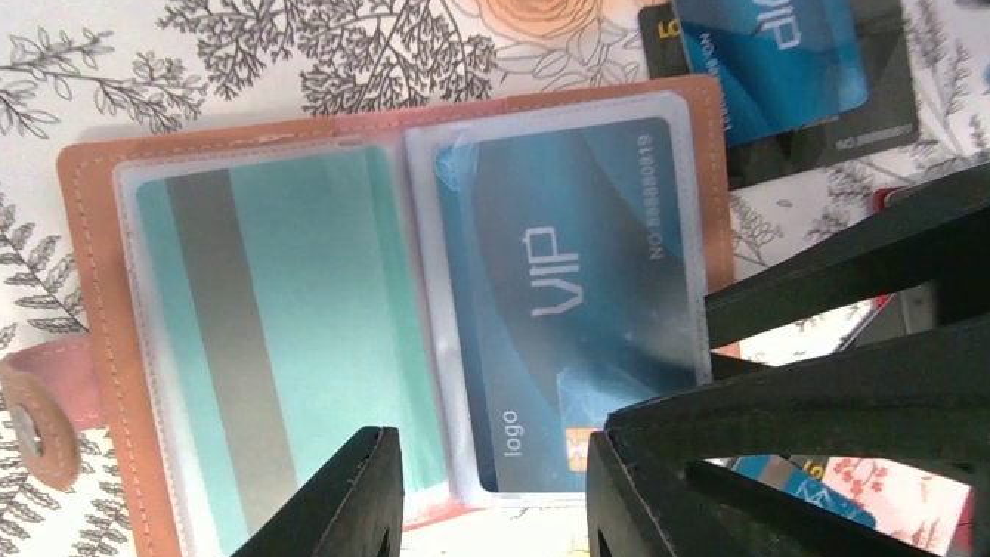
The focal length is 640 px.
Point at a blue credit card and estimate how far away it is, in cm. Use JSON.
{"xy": [559, 198], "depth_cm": 14.6}
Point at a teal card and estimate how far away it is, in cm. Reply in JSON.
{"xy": [277, 243], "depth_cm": 14.3}
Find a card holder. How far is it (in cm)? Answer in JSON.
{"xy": [263, 297], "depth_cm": 14.2}
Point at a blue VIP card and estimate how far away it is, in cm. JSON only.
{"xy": [763, 11], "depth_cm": 17.7}
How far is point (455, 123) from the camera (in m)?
0.153
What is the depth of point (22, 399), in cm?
11.0
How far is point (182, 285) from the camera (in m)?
0.138
